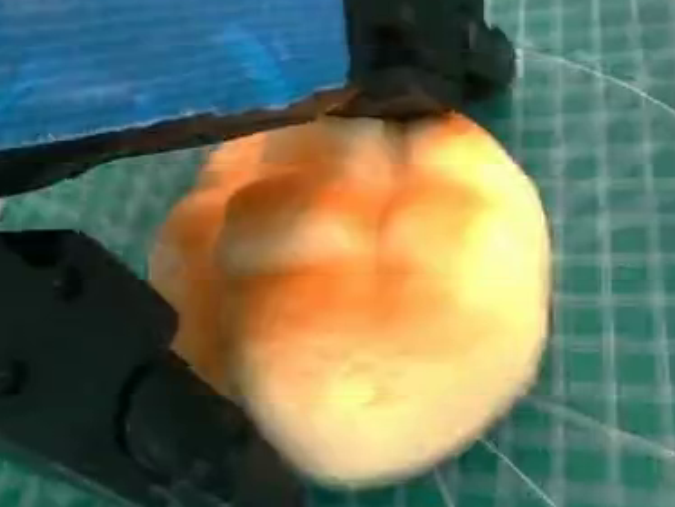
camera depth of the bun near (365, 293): 0.118 m.
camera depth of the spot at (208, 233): 0.134 m.
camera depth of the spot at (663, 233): 0.148 m.
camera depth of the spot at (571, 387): 0.138 m.
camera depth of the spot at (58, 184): 0.218 m.
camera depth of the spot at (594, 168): 0.161 m.
